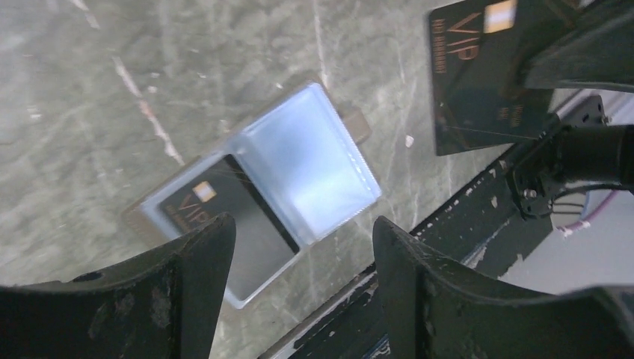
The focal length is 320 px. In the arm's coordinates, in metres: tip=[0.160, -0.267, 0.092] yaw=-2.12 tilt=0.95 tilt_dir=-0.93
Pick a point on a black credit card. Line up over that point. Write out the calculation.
Black credit card: pixel (487, 34)
Going straight down, the gripper lands at: (255, 204)
Gap right in the picture ≈ 0.053 m
Gap up in the picture ≈ 0.077 m
Picture right, in the arm's axes = (cos(yaw), sin(yaw)) = (cos(-2.12), sin(-2.12)) = (-0.522, -0.853)
Picture up, in the arm's axes = (-sin(yaw), cos(yaw)) = (0.853, -0.522)
Move = gap right × picture right + gap up × picture up = 0.053 × (-0.522, -0.853) + 0.077 × (0.853, -0.522) = (0.038, -0.085) m
Goal = tip + move = (0.160, -0.267) + (0.038, -0.085) = (0.198, -0.352) m
Length of the move = √(0.038² + (-0.085)²) = 0.093 m
Lined up already (within 0.02 m)? 0.093 ≥ 0.02, so no
